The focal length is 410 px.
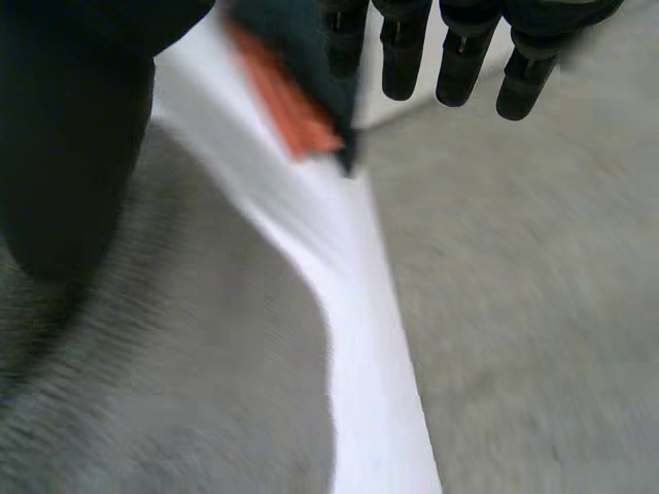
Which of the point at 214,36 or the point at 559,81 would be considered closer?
the point at 214,36

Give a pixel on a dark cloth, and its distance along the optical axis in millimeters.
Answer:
(299, 75), 485 millimeters

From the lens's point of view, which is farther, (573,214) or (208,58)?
(573,214)

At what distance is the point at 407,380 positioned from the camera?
24.76 inches

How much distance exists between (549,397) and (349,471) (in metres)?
0.37

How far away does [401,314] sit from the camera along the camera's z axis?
2.415ft

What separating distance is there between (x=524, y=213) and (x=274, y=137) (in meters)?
0.47

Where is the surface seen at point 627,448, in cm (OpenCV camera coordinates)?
(38.8, 26.3, 51.7)

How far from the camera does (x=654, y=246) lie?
59.1 centimetres

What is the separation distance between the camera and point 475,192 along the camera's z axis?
2.503 ft

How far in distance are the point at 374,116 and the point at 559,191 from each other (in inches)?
16.46

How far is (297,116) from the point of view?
50.7 cm

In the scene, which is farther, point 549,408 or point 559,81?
point 559,81

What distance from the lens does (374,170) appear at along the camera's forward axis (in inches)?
35.41

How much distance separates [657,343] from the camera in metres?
0.55

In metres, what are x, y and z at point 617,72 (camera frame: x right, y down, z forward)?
(0.525, -0.309, 0.724)

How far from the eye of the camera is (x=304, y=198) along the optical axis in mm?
510

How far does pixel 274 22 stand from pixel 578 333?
1.932 feet
